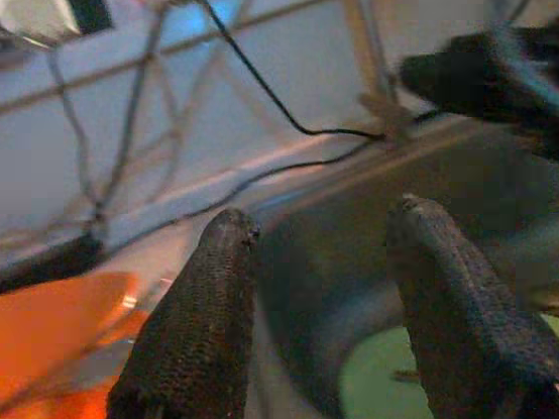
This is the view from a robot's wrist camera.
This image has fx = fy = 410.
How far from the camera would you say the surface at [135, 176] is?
Maybe 20 inches.

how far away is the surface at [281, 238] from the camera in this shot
Around 17 inches.

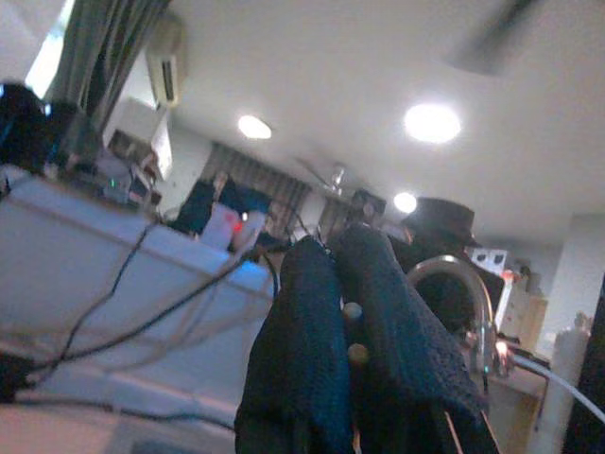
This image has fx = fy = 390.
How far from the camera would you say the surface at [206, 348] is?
Maybe 20 inches.

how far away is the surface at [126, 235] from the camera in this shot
Around 19 inches.

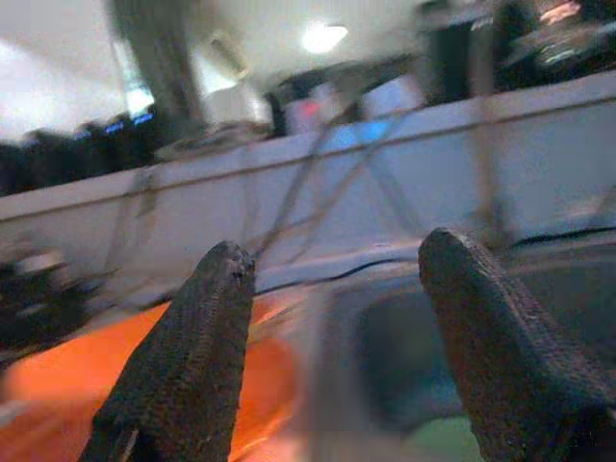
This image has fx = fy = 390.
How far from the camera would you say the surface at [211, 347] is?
Maybe 3 inches.

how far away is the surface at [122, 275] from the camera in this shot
Around 26 inches.

